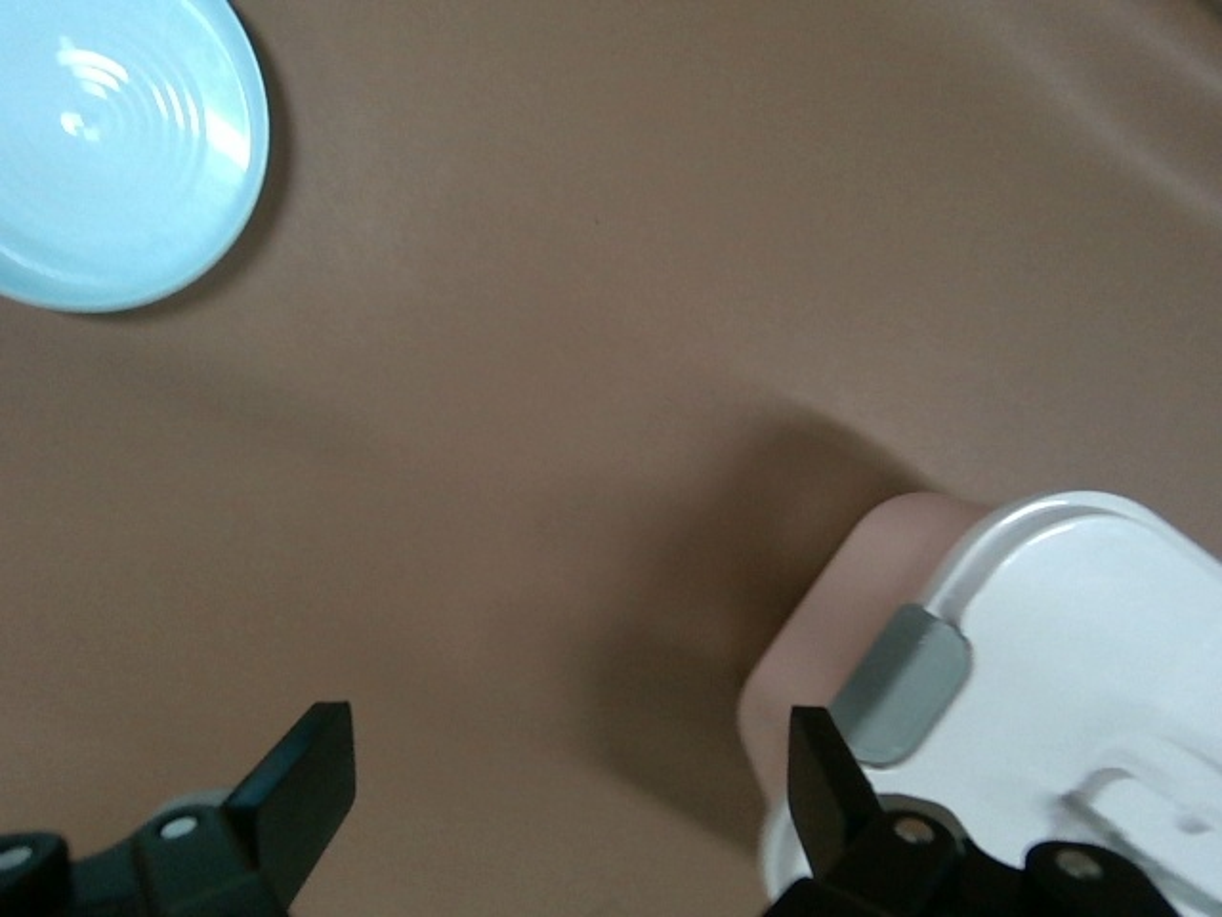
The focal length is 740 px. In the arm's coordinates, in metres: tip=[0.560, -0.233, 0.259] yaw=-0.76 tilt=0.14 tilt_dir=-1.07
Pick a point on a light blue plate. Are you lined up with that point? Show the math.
Light blue plate: at (134, 100)
Where the gripper would land: (538, 516)
Offset right in the image ≈ -0.191 m
Offset up in the image ≈ 0.218 m
Image right, in the arm's axes = (cos(yaw), sin(yaw)) = (cos(-0.76), sin(-0.76)) = (0.725, -0.689)
Image up, in the arm's axes = (-sin(yaw), cos(yaw)) = (0.689, 0.725)
Move = offset right · image right + offset up · image up = -0.191 · (0.725, -0.689) + 0.218 · (0.689, 0.725) = (0.012, 0.290) m
Target = tip + move = (0.560, -0.233) + (0.012, 0.290) = (0.572, 0.057) m
Length of the move = √(0.012² + 0.290²) = 0.290 m
Lined up (within 0.02 m)? 0.290 ≥ 0.02, so no
